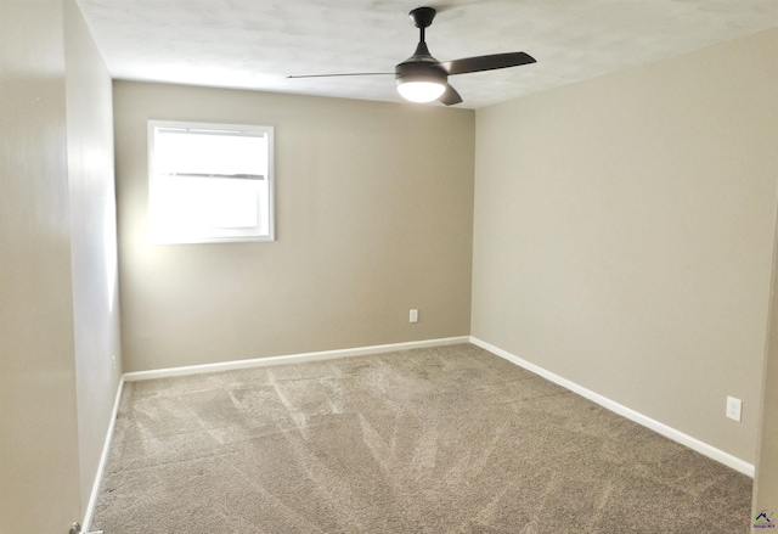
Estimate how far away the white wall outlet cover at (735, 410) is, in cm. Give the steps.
Edges: (734, 397), (733, 420)
Actual span: about 13.0 cm
Apparent span = sqrt((734 - 733)^2 + (420 - 397)^2) = 23 px
Focal length: about 520 px
Depth = focal length * actual span / apparent span = 520 * 13.0 / 23 = 293.9 cm
